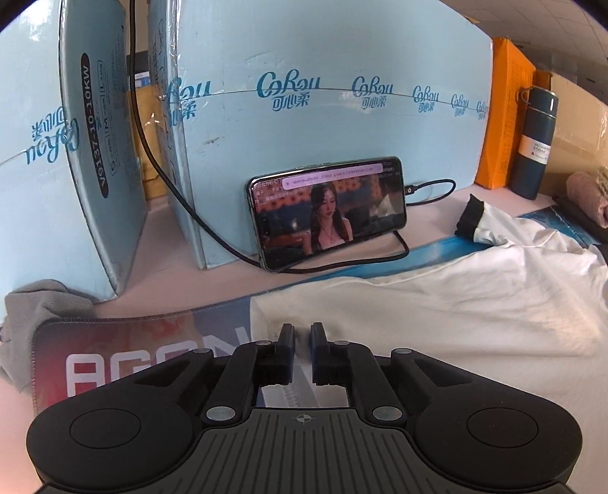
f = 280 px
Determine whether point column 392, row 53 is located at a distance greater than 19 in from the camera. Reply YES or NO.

NO

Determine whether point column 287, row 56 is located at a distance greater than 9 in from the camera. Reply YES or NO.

NO

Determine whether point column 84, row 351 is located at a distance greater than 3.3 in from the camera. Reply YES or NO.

YES

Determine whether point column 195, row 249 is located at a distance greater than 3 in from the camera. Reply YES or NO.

YES

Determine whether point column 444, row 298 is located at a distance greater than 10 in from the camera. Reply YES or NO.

NO

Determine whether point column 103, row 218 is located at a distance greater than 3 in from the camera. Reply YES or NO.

YES

